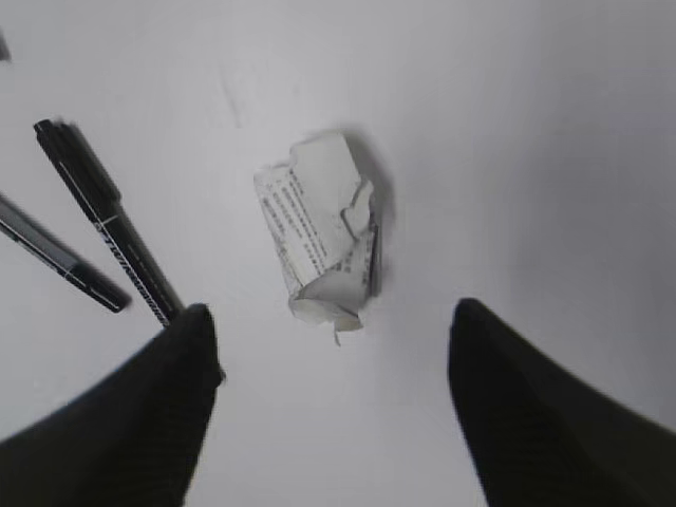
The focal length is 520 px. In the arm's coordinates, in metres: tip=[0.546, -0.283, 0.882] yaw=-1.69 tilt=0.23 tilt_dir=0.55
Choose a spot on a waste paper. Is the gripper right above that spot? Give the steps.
Waste paper: pixel (323, 233)
Where the gripper would land: (365, 236)
Gap right in the picture ≈ -0.018 m
Gap up in the picture ≈ 0.001 m
Picture right, in the arm's axes = (cos(yaw), sin(yaw)) = (cos(-1.69), sin(-1.69)) = (-0.119, -0.993)
Picture up, in the arm's axes = (-sin(yaw), cos(yaw)) = (0.993, -0.119)
Move = gap right × picture right + gap up × picture up = -0.018 × (-0.119, -0.993) + 0.001 × (0.993, -0.119) = (0.003, 0.018) m
New position = tip + move = (0.546, -0.283) + (0.003, 0.018) = (0.549, -0.265) m
Length of the move = √(0.003² + 0.018²) = 0.018 m
Lined up (within 0.02 m)? 0.018 < 0.02, so yes
